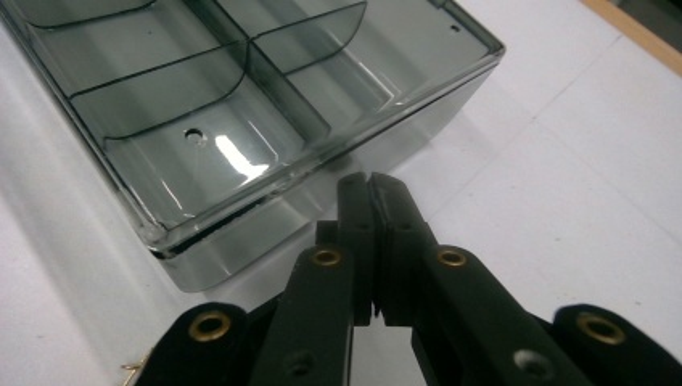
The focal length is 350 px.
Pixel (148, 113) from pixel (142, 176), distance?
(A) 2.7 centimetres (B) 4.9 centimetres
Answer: A
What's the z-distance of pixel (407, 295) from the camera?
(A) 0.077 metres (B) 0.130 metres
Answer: A
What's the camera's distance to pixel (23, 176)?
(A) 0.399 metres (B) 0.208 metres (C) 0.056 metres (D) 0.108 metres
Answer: D
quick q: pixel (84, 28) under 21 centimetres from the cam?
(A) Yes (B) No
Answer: A
